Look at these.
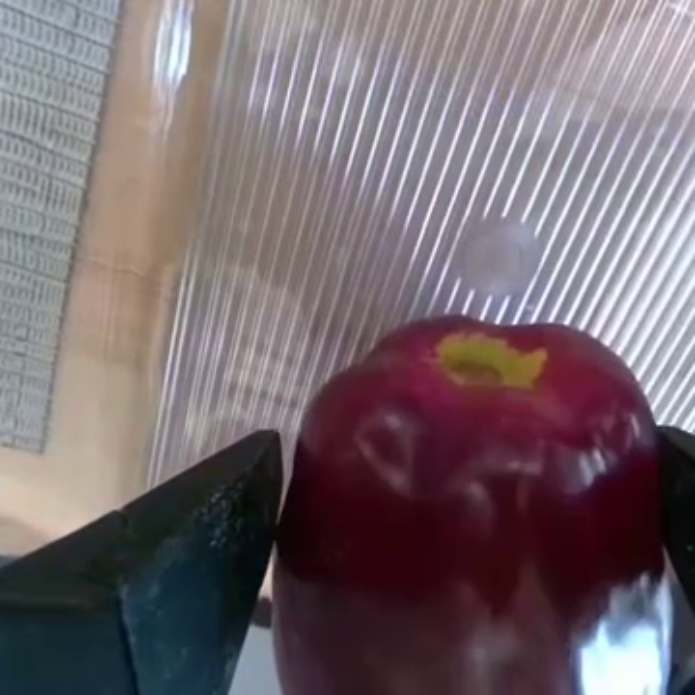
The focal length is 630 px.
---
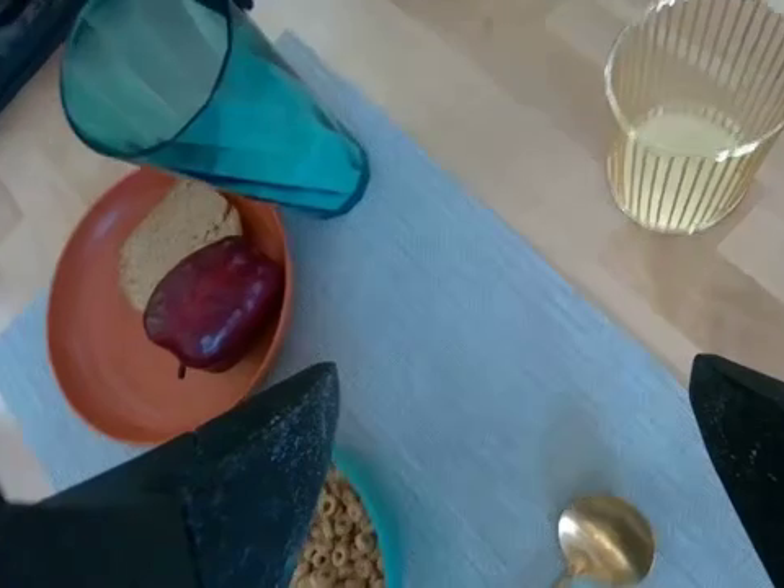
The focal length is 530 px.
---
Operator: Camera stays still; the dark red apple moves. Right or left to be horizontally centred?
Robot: right
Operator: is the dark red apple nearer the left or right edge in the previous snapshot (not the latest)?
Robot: right
